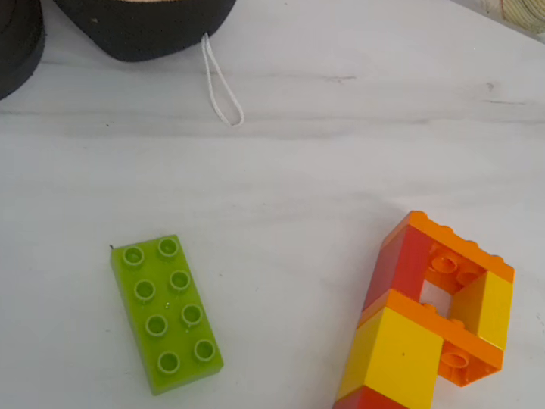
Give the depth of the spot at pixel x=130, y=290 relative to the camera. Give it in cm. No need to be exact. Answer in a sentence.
The z-distance from the camera to the spot at pixel x=130, y=290 is 22 cm.
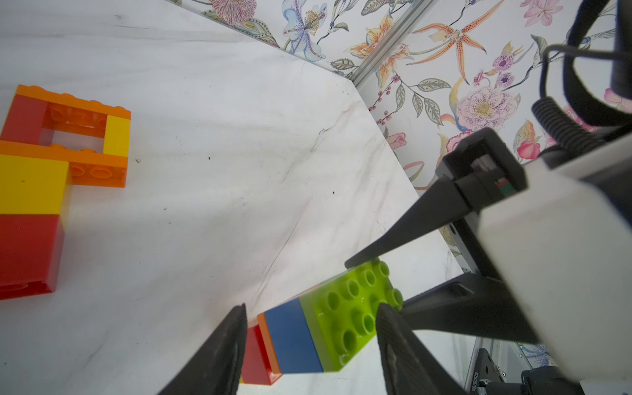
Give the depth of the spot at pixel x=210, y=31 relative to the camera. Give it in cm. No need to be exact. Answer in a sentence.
The z-distance from the camera to the spot at pixel x=210, y=31 is 38 cm.
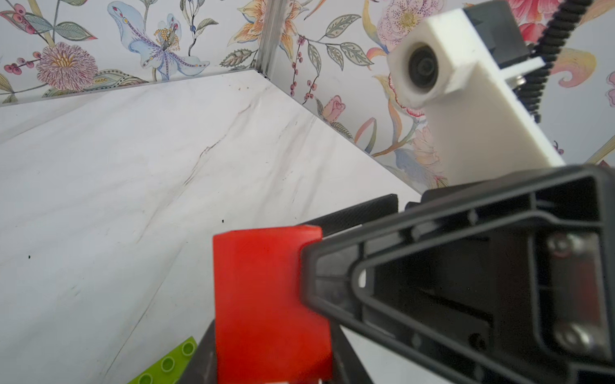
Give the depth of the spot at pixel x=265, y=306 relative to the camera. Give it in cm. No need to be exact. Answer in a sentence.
The z-distance from the camera to the spot at pixel x=265, y=306 is 7 cm.
